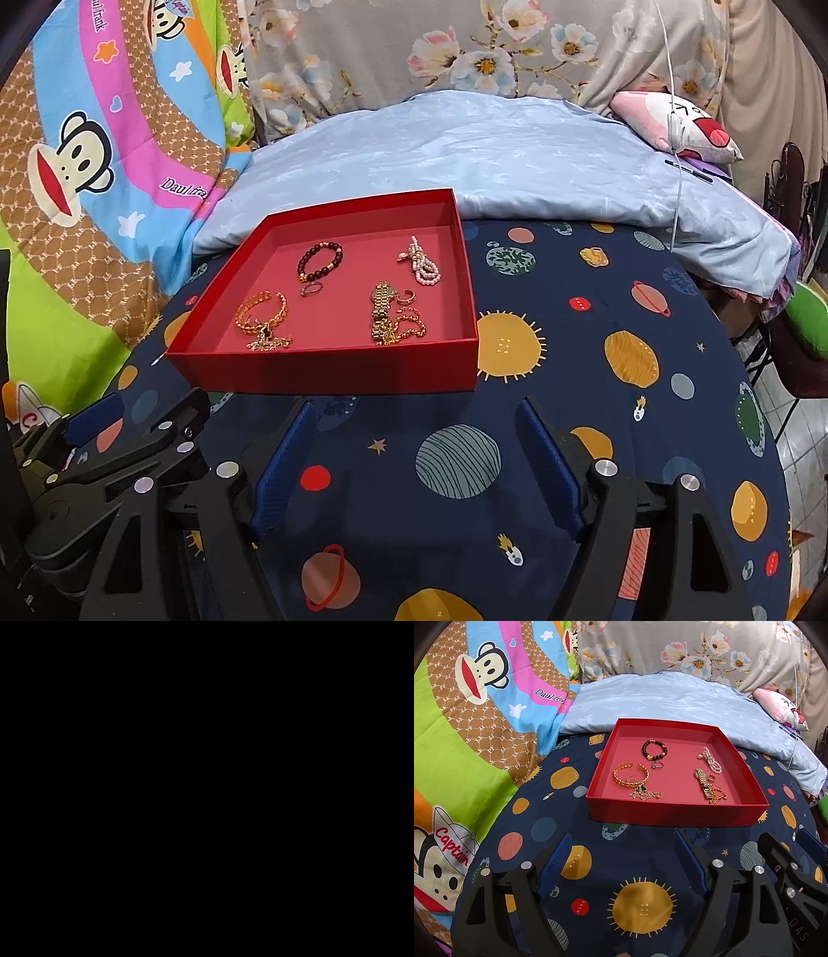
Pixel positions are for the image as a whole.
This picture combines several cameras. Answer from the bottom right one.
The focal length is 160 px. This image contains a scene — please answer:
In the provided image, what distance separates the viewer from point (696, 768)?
27.6cm

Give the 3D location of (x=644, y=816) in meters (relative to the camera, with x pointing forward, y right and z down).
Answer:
(0.184, 0.027, 0.033)

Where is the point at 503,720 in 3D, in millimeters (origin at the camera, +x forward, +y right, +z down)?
(285, -290, -169)

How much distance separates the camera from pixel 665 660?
0.764m

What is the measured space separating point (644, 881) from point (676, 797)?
0.441 ft

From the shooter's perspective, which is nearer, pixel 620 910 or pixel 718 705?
pixel 620 910

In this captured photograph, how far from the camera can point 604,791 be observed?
24.5cm

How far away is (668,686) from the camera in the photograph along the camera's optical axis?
696 millimetres

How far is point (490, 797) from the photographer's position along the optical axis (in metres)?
0.207

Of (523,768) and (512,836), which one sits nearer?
(512,836)

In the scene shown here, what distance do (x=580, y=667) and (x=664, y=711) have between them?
761mm

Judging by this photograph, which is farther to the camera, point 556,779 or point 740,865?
point 556,779

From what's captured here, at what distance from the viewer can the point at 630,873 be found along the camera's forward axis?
15.6cm

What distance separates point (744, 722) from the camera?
404 mm

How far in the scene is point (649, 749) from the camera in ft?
1.061

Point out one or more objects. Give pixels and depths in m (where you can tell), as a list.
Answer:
- ring [657,765]
- dark bead bracelet [654,750]
- red tray [675,815]: 0.174 m
- gold bangle [630,776]
- thin gold chain [644,794]

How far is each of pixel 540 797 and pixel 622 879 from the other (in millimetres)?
185

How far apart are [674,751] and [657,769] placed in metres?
0.072
